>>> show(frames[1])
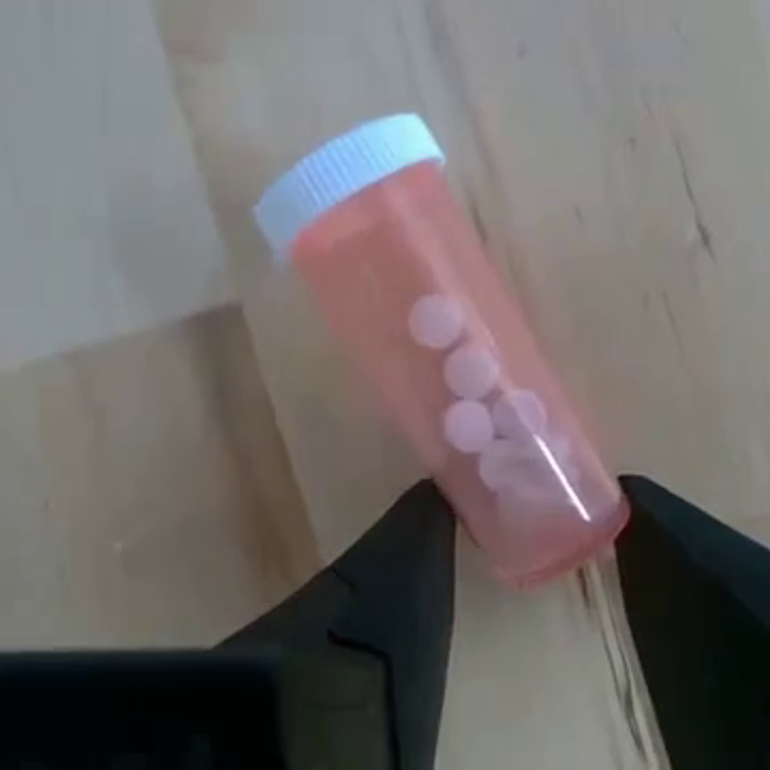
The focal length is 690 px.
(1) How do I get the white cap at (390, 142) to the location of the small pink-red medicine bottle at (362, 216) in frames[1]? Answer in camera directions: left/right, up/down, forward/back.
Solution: Left 0.004 meters, down 0.009 meters, forward 0.001 meters
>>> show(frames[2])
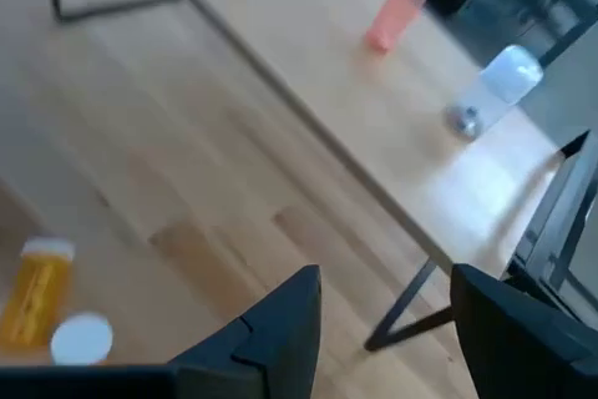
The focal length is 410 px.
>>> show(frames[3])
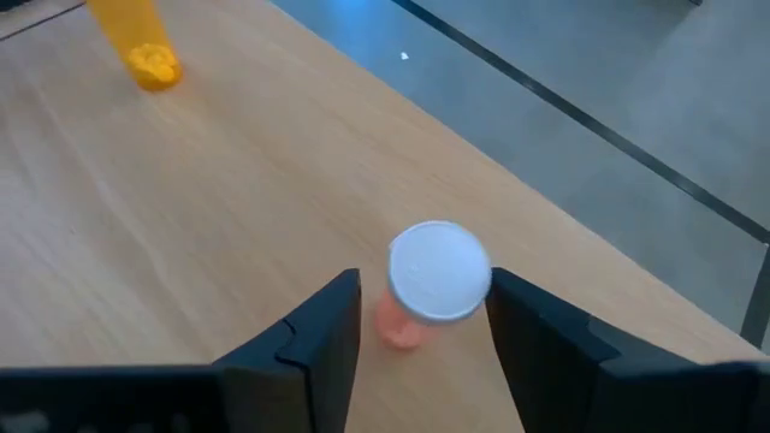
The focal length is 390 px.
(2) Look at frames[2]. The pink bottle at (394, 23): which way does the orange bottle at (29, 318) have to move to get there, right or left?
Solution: Right
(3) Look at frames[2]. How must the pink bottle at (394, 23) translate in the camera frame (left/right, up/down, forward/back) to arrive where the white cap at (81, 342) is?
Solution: Left 0.168 meters, down 0.201 meters, back 0.081 meters
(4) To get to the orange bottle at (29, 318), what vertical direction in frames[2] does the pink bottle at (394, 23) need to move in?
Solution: Down
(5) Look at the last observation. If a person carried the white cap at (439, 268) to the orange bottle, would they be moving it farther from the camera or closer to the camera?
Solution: Farther
